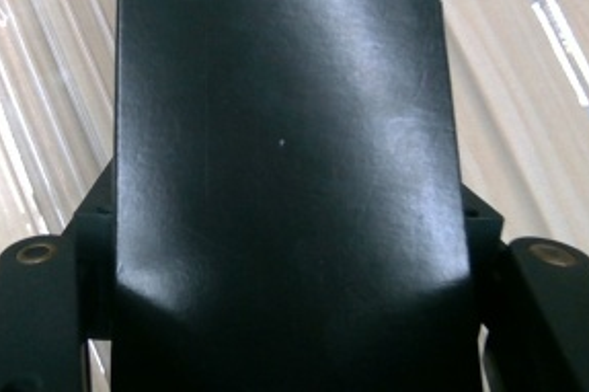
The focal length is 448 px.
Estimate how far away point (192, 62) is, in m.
0.071
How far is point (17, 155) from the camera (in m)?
0.165
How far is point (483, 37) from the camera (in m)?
0.193
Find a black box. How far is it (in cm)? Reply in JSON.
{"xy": [278, 105], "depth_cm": 7.0}
